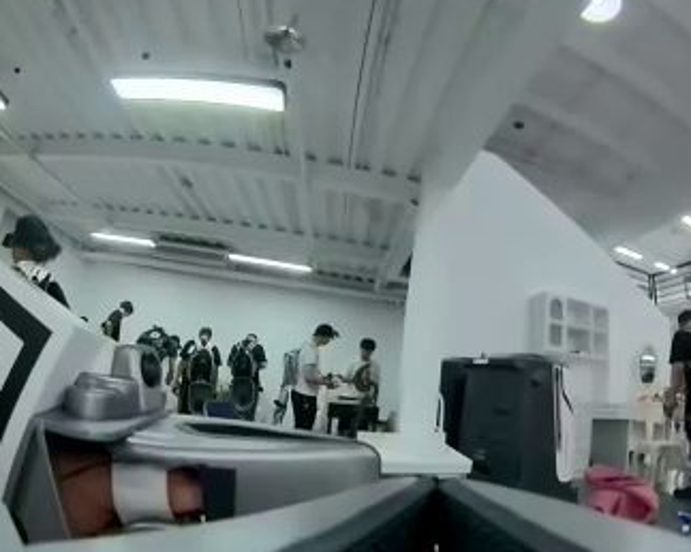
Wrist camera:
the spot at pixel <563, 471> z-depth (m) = 1.39
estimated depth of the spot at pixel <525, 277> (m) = 3.05
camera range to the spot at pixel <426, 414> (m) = 1.86
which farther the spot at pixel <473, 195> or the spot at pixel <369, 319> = spot at pixel <369, 319>
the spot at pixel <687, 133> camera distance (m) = 3.71
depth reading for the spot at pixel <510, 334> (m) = 2.83
